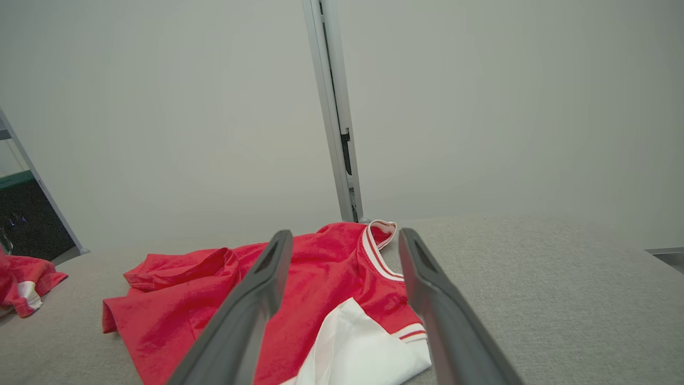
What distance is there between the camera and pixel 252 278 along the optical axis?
8.4 cm

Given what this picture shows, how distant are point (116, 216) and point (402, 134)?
0.922m

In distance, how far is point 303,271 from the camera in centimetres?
32.2

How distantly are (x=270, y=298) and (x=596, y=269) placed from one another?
383mm

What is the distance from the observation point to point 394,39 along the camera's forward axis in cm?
61.1

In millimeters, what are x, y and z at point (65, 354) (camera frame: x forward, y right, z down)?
(290, -321, 190)

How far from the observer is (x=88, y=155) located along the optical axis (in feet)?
2.513

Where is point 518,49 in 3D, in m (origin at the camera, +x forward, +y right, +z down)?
(0.580, 0.401, -0.322)

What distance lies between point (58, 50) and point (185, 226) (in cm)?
58.2

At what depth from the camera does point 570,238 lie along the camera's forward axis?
35.4 centimetres

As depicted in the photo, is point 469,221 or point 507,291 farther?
point 469,221

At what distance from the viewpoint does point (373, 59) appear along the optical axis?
0.632m

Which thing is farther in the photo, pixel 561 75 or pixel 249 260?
pixel 561 75

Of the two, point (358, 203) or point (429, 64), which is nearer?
point (429, 64)

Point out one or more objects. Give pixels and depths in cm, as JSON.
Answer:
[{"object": "shirt", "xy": [321, 268], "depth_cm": 32.1}]

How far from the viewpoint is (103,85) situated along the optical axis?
0.693m

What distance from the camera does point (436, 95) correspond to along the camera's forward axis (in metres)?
0.642

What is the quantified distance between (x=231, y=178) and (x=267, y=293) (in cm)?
74.7
